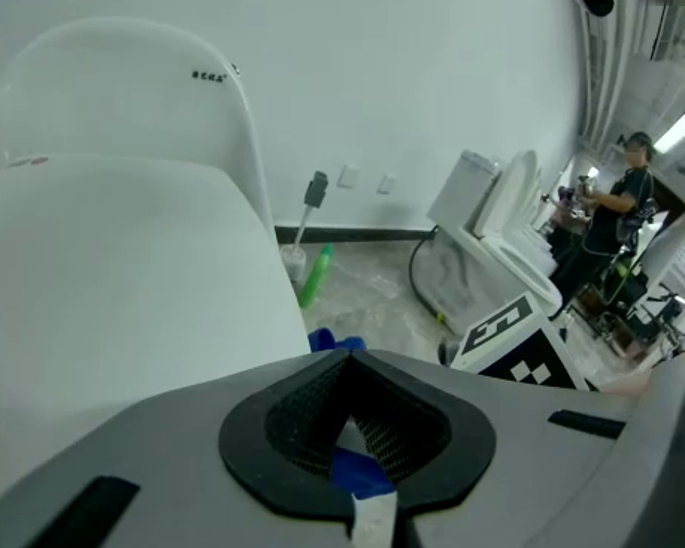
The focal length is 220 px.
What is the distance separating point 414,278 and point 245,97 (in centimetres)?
106.0

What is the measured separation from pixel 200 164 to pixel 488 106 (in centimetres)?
153.5

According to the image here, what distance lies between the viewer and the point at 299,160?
72.5 cm

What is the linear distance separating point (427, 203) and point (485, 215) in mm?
590

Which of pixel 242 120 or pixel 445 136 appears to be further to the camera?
pixel 445 136

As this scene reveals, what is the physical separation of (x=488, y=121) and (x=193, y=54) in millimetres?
1568

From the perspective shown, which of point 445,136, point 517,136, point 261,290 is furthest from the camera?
point 517,136

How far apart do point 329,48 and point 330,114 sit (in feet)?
0.712

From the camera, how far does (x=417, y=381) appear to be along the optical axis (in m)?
0.081

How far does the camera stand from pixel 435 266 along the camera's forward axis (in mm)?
1096

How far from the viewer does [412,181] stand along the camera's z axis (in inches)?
43.64

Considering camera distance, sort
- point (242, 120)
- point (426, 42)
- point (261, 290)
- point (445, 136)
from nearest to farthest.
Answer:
point (261, 290) → point (242, 120) → point (426, 42) → point (445, 136)

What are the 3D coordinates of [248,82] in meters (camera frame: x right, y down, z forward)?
(-0.267, -0.520, 0.461)

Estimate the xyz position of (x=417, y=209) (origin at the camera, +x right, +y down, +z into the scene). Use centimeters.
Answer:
(46.5, -39.1, 131.1)

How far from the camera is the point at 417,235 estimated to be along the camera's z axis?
1.537 metres

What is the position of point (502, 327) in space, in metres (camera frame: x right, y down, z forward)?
(0.097, 0.035, 0.121)

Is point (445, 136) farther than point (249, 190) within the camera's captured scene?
Yes

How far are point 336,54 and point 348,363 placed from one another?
82.1 centimetres

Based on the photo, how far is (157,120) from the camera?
216mm

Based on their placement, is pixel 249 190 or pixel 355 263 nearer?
pixel 249 190

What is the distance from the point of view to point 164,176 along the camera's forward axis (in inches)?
8.11

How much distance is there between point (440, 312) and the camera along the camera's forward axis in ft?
3.344

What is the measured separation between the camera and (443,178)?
1223 mm
